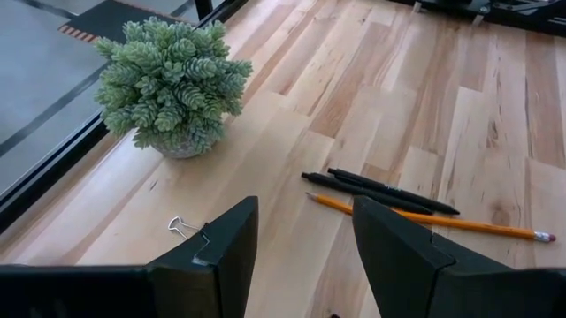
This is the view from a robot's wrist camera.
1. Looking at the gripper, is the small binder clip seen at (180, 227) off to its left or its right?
Left!
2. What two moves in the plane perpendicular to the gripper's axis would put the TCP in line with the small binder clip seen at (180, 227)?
Move 120 millimetres left and 112 millimetres down.
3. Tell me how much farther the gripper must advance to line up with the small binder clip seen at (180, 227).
Estimated 160 millimetres.
